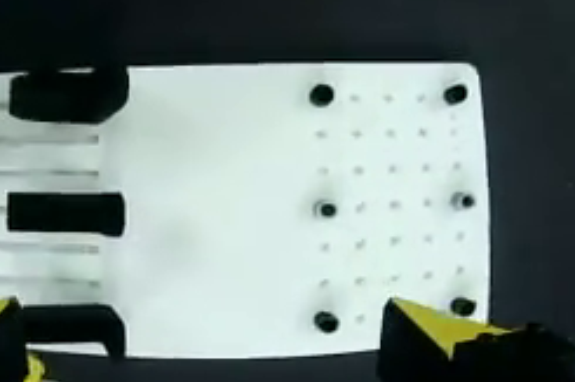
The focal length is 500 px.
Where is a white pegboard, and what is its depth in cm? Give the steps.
Pixel: (226, 160)
Edges: (226, 66), (231, 356)
Size in the image = √((231 - 226)² + (356 - 66)²) = 290 px
Physical size ≈ 15.6 cm
Depth = focal length · physical size / size in the image = 500 · 15.6 / 290 = 26.9 cm
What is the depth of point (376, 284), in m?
0.248
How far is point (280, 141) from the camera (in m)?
0.260
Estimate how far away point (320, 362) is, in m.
0.248
